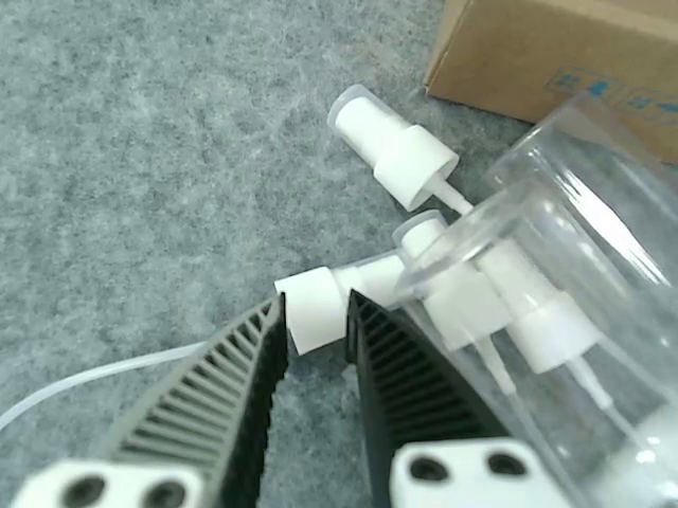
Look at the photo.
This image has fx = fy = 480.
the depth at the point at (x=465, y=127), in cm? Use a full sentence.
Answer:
From the viewpoint of this photo, the point at (x=465, y=127) is 17.9 cm away.
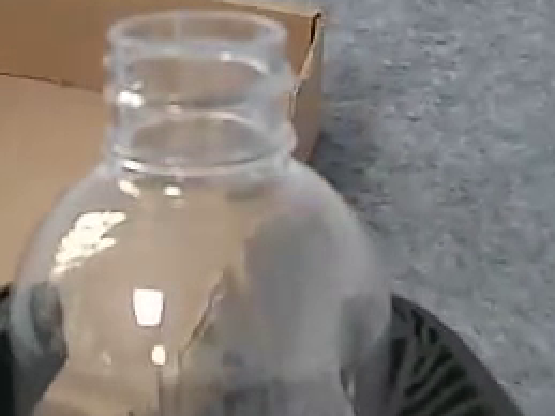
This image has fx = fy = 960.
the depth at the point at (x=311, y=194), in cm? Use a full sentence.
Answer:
From the viewpoint of this photo, the point at (x=311, y=194) is 11.5 cm away.
